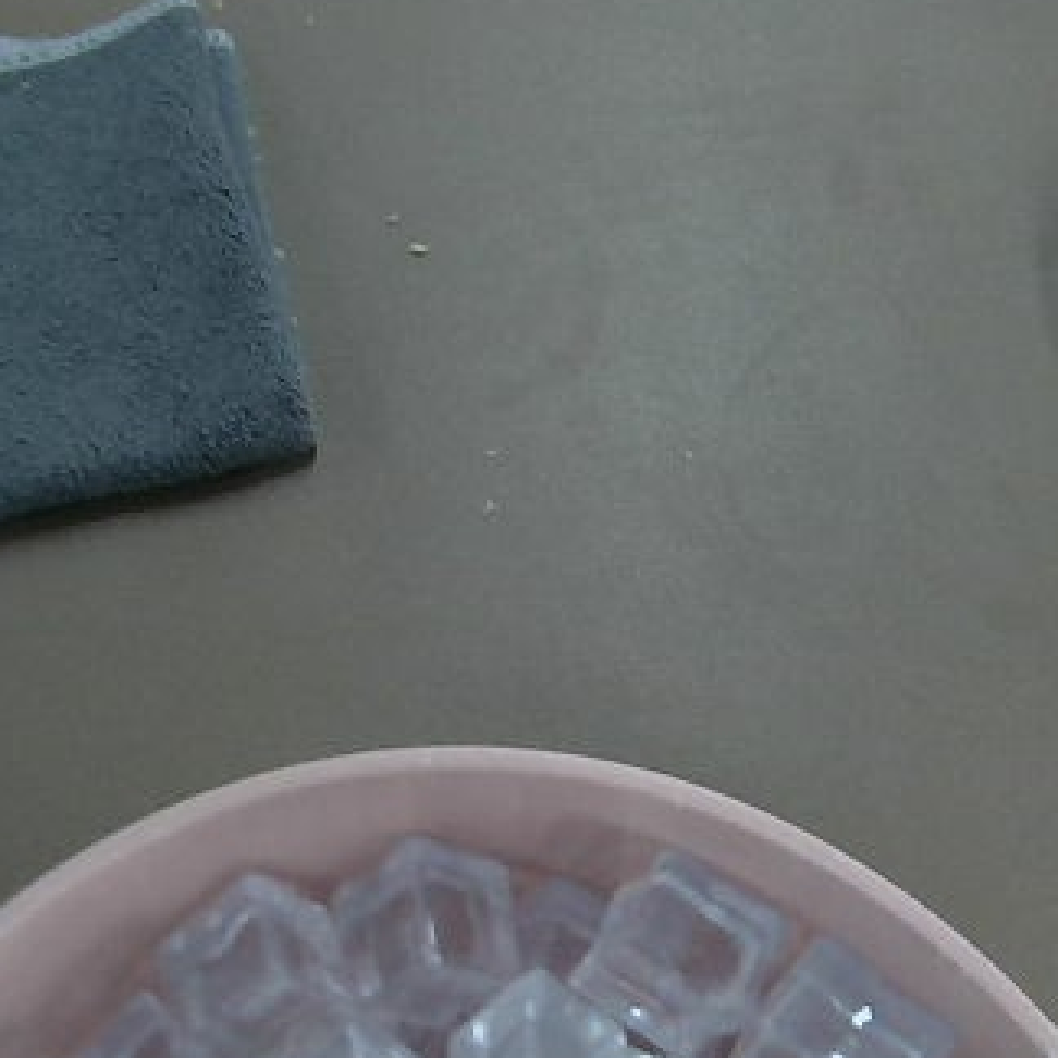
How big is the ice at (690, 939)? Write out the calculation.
Actual size ≈ 2.7 cm
Edge pixels: (634, 1030), (726, 883)
Size in the image = √((726 − 634)² + (1030 − 883)²) = 173 px
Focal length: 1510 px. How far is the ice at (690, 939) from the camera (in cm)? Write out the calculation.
Depth = focal length × actual size ÷ size in the image = 1510 × 2.7 ÷ 173 = 23.6 cm
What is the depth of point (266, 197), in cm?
36.1
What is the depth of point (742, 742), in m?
0.316
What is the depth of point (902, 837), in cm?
30.9
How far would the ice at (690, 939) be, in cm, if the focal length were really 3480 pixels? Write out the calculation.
Depth = focal length × actual size ÷ size in the image = 3480 × 2.7 ÷ 173 = 54.3 cm
